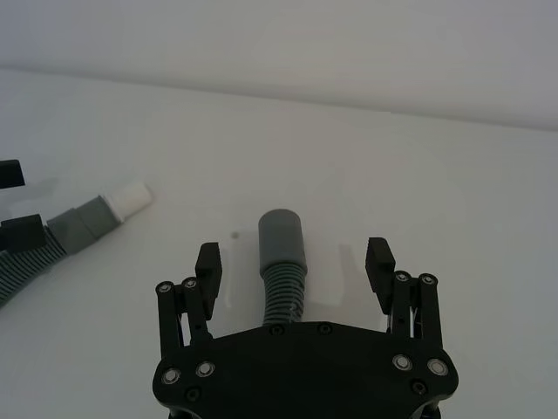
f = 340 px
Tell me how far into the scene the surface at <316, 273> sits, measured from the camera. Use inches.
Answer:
10.6in
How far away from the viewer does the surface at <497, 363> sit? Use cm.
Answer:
22.5cm
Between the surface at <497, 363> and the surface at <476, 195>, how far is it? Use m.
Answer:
0.161m
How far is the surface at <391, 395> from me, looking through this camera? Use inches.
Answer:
3.7in
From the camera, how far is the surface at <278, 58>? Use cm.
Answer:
41.9cm
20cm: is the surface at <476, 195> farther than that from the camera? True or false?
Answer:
true
